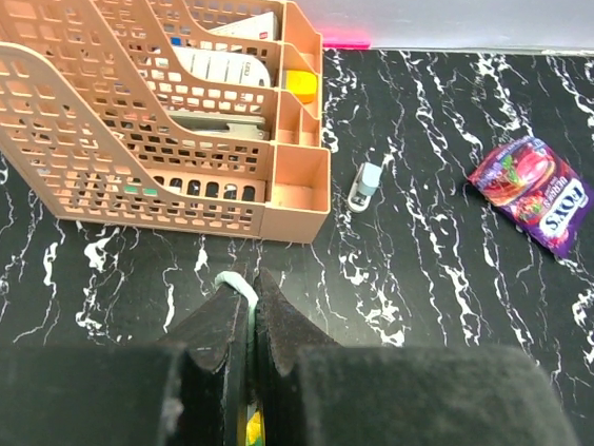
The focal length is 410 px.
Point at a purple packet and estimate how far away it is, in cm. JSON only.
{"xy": [521, 177], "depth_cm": 54.1}
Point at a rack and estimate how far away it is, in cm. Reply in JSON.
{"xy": [18, 49], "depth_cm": 26.2}
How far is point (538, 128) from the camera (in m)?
0.630
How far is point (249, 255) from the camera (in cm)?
50.6
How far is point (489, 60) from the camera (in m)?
0.680
